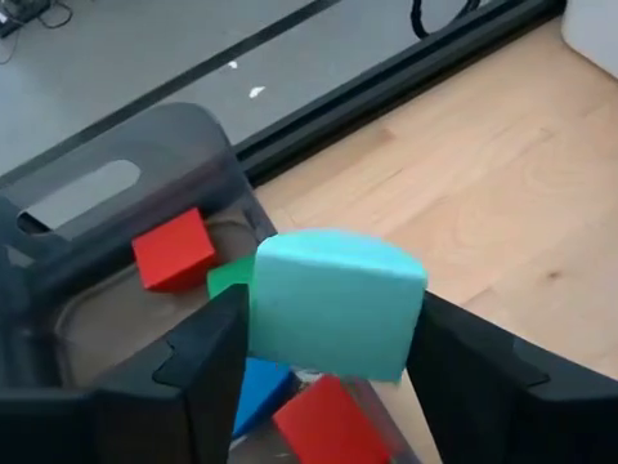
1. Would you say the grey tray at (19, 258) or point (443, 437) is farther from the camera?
The grey tray at (19, 258)
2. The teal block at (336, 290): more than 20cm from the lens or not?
No
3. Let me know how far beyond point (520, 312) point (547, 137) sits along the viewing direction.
3.8cm
